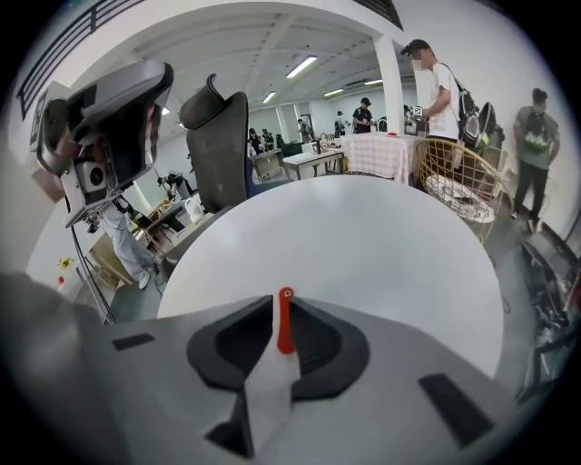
**Question:** Has the point at (271,112) got more than 170 cm of space between it and the camera?
**Answer:** yes

**Question:** Where in the image can you see a black office chair?
**Answer:** (221,136)

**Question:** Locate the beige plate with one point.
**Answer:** not found

